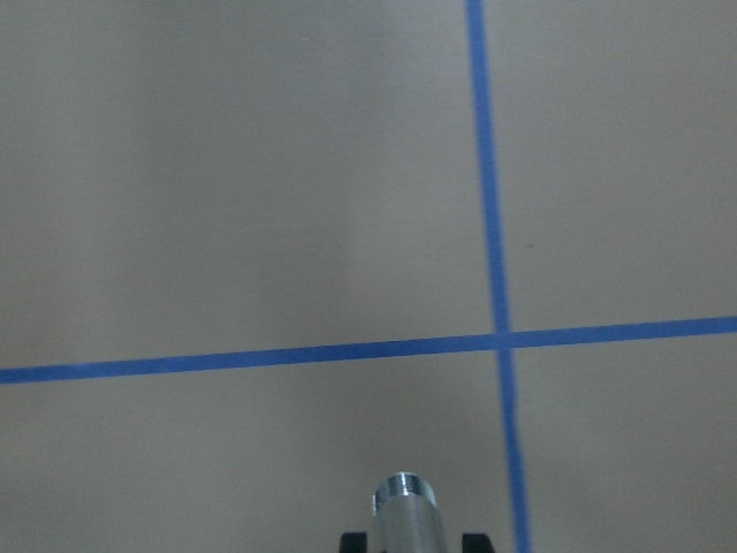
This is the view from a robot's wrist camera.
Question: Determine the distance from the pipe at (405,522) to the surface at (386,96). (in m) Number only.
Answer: 0.237

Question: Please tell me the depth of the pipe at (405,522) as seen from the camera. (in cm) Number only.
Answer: 16.2

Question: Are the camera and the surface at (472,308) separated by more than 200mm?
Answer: yes

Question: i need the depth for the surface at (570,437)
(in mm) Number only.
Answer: 336

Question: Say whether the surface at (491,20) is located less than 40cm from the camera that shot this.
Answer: yes

